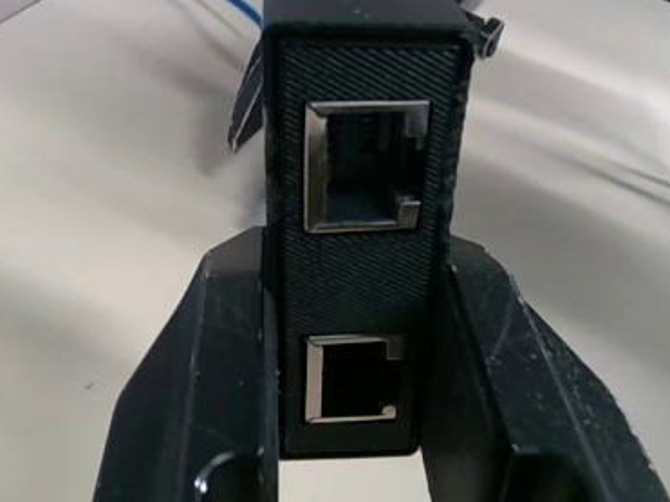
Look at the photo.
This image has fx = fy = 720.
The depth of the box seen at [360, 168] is 7.5 centimeters.
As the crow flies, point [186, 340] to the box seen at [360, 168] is 2.5 centimeters.
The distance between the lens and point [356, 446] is 8.8 centimeters.
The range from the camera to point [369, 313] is 8.0 centimeters.
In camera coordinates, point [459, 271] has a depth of 8.2 centimeters.
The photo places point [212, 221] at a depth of 26.1 centimeters.
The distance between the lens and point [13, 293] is 21.0 centimeters.
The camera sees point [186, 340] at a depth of 7.0 centimeters.
